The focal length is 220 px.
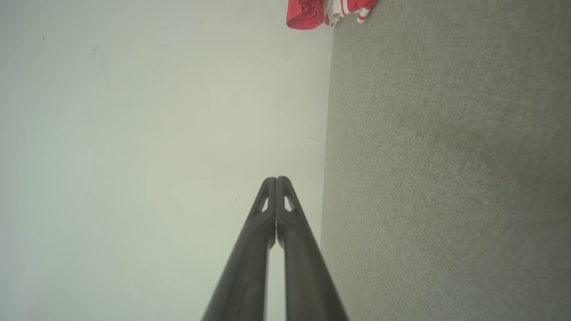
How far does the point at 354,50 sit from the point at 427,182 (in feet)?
0.680

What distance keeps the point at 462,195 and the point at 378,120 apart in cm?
11.7

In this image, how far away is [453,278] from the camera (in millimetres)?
143

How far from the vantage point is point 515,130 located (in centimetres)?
10.9

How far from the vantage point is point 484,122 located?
0.408 ft

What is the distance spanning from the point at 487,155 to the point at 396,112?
9.1 centimetres

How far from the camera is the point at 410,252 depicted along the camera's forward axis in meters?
0.184

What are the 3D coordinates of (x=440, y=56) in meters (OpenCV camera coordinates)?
(0.107, -0.072, 0.153)

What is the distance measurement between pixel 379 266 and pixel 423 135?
0.485 ft

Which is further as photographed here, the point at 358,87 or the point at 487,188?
the point at 358,87

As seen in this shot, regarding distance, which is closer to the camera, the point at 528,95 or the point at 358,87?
the point at 528,95

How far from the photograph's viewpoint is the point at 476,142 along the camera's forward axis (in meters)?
0.129

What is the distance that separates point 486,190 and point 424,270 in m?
0.085

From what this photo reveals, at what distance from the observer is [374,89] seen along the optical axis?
24.1cm

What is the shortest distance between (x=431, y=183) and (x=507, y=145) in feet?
0.187

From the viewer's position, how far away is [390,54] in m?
0.210

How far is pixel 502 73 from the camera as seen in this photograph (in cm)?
11.4

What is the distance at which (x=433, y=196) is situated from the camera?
0.161 metres

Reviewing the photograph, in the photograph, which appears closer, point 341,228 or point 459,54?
point 459,54

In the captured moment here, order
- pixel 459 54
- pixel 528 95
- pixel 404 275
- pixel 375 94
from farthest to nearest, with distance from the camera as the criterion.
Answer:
pixel 375 94
pixel 404 275
pixel 459 54
pixel 528 95

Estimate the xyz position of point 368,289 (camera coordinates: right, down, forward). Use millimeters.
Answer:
(102, 158, 255)

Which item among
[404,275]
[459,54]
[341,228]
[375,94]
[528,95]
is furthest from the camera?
[341,228]

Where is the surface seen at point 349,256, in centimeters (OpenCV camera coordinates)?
(9.4, 14.1, 31.3)
